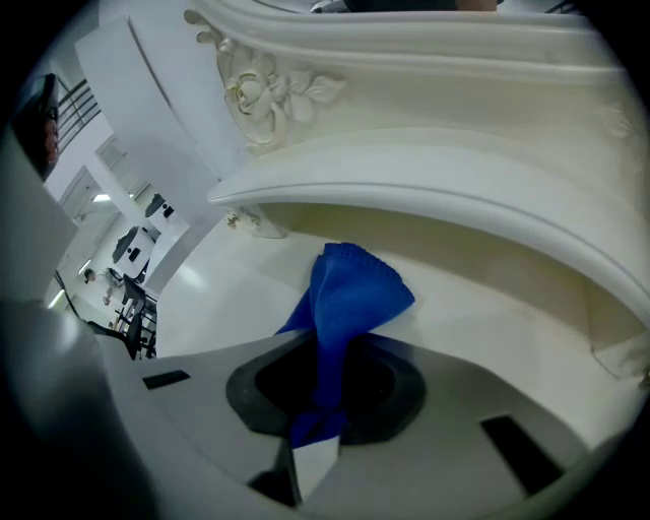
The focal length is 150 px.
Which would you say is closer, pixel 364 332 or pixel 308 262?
pixel 364 332

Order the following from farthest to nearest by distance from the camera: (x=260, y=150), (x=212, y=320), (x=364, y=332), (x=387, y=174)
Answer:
(x=260, y=150) → (x=212, y=320) → (x=364, y=332) → (x=387, y=174)

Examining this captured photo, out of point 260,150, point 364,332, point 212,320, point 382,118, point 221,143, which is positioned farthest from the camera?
point 221,143

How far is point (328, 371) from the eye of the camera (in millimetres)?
93

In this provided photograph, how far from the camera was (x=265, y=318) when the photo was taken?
151mm

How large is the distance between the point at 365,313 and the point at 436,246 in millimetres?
99

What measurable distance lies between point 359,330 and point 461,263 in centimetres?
10.9

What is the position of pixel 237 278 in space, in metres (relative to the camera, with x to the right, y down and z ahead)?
(-0.132, 0.032, 0.205)

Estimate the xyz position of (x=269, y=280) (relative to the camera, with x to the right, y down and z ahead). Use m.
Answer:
(-0.070, 0.030, 0.180)

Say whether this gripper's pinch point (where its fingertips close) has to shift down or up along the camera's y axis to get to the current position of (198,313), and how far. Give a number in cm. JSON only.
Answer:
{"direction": "down", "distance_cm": 3.6}

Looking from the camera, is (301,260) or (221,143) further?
(221,143)

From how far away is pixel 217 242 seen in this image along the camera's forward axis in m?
0.306

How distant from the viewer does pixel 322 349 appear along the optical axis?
93mm

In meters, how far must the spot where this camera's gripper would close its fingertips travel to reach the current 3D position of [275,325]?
0.059

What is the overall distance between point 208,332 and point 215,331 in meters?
0.017

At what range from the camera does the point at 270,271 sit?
7.43 inches

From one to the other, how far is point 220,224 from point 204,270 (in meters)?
0.163

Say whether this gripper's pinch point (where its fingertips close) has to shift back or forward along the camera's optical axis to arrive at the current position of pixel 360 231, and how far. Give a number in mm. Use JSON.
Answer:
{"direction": "forward", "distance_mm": 69}

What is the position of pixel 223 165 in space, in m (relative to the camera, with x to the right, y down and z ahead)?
(-0.392, -0.348, 0.467)

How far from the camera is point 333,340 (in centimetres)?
9.3

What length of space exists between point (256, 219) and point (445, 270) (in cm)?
22.8

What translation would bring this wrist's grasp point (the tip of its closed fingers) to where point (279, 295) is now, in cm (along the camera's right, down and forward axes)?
(-4.5, -1.1, 5.6)

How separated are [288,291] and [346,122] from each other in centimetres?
20.0

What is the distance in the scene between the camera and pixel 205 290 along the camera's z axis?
21.8 cm

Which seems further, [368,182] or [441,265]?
[441,265]

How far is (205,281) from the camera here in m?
0.234

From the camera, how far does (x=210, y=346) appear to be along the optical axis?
15.0 cm
